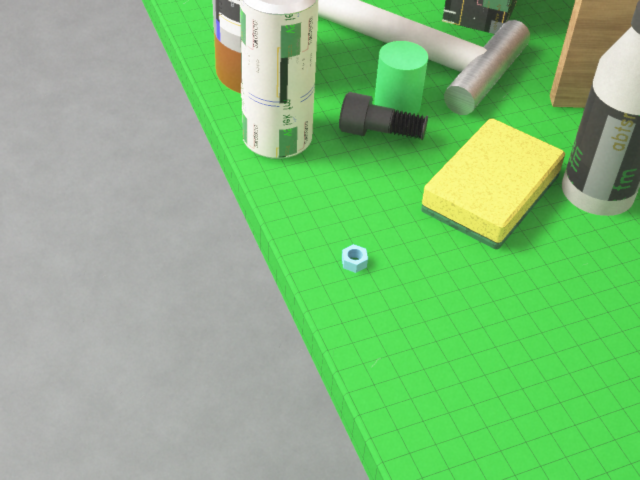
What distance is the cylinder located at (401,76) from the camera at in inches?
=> 28.9
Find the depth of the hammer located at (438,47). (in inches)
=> 31.4
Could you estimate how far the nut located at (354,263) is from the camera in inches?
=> 25.4
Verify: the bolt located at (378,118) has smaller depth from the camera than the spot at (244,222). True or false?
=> True.
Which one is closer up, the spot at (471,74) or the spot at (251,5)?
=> spot at (251,5)
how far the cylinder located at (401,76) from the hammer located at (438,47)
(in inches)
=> 3.2
